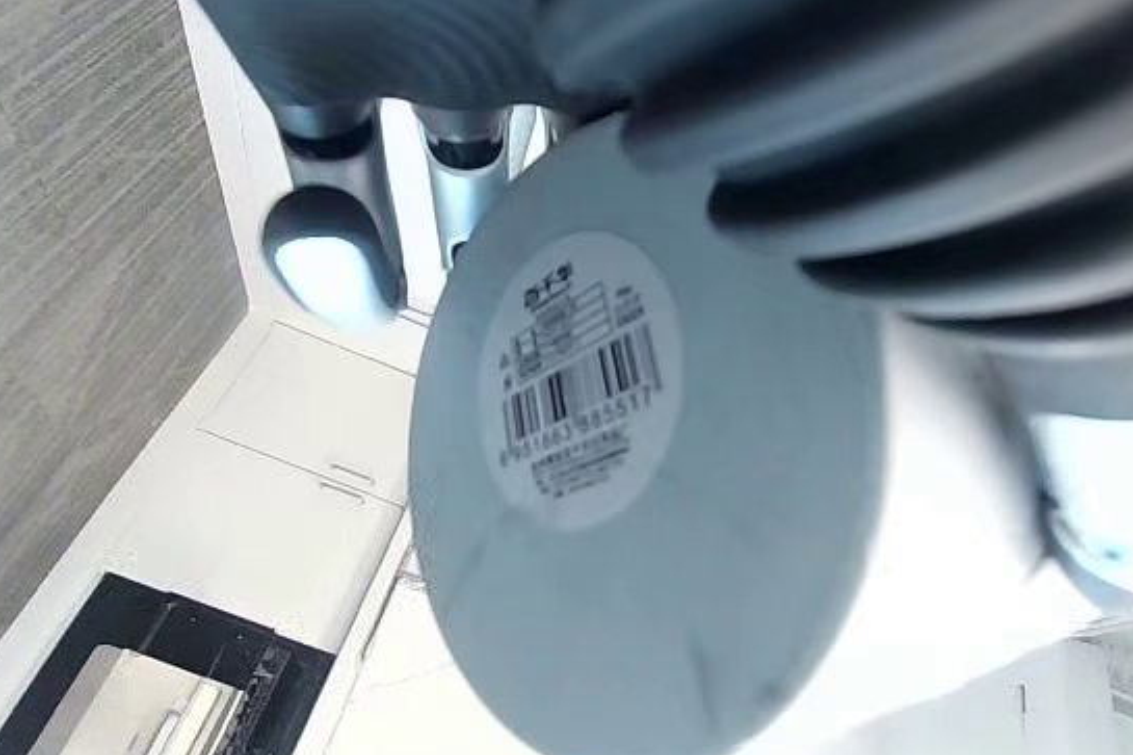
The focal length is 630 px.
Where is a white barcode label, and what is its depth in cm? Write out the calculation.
Pixel: (581, 356)
Edge pixels: (580, 236), (580, 527)
Apparent span = 527 - 236 = 291 px
True span ≈ 4.1 cm
Distance = focal length × true span / apparent span = 630 × 4.1 / 291 = 8.9 cm
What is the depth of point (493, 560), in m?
0.097
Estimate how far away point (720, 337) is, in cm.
7.6
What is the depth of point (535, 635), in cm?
8.8
